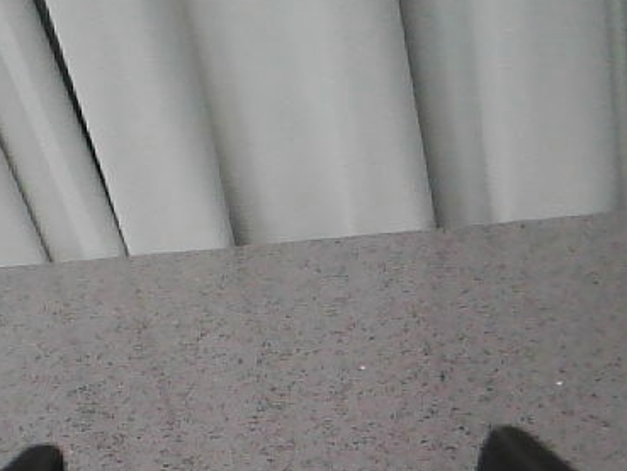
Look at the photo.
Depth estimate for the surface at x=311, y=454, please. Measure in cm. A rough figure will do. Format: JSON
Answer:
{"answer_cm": 46}
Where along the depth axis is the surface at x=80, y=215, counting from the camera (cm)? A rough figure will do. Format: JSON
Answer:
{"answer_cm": 71}
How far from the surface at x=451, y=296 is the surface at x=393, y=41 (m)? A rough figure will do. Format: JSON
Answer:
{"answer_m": 0.19}
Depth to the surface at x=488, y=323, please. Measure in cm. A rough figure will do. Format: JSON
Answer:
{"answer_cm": 55}
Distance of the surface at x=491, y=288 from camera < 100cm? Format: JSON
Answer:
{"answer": true}
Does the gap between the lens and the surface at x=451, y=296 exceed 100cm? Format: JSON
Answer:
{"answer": false}
